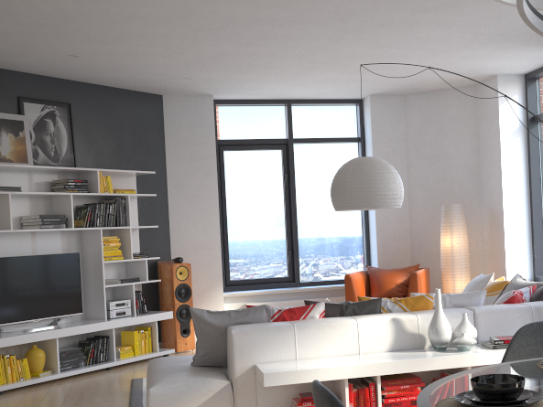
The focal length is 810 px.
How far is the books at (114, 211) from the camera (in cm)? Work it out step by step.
Edges: (115, 197), (115, 226)
True span ≈ 30.9 cm
Span in pixels = 226 − 197 = 29 px
Depth = focal length × true span / span in pixels = 810 × 30.9 / 29 = 863.1 cm
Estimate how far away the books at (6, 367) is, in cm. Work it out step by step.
Edges: (4, 354), (8, 383)
True span ≈ 26.4 cm
Span in pixels = √((8 − 4)² + (383 − 354)²) = 29 px
Depth = focal length × true span / span in pixels = 810 × 26.4 / 29 = 737.4 cm
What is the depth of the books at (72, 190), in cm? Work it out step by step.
Edges: (53, 190), (88, 190)
True span ≈ 35.3 cm
Span in pixels = 88 − 53 = 35 px
Depth = focal length × true span / span in pixels = 810 × 35.3 / 35 = 816.9 cm
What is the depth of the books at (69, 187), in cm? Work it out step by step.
Edges: (51, 187), (87, 188)
True span ≈ 36.1 cm
Span in pixels = √((87 − 51)² + (188 − 187)²) = 36 px
Depth = focal length × true span / span in pixels = 810 × 36.1 / 36 = 812.2 cm
